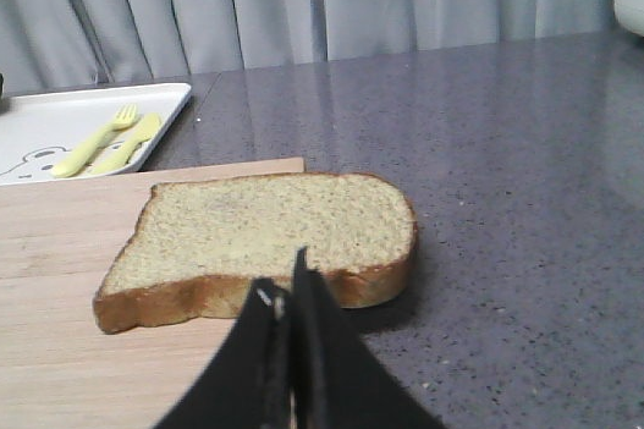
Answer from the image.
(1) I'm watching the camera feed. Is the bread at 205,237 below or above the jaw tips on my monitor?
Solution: above
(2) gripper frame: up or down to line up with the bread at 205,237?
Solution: down
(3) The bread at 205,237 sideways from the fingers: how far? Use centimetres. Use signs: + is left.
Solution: 3.9
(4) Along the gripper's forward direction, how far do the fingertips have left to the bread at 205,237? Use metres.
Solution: 0.160
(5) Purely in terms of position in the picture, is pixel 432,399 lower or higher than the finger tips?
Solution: lower
